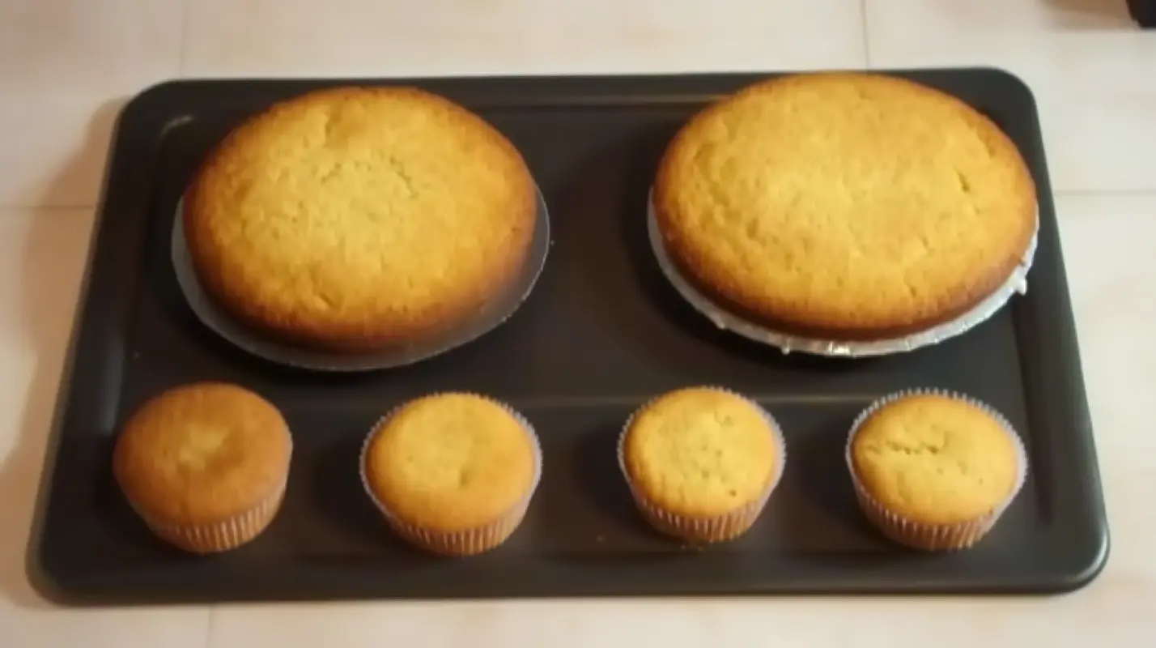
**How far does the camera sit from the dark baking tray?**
797 millimeters

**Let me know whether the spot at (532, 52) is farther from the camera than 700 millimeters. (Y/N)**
Y

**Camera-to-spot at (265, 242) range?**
790 millimeters

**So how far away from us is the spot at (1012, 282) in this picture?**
797 millimeters

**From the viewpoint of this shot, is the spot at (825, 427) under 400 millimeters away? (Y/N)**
N

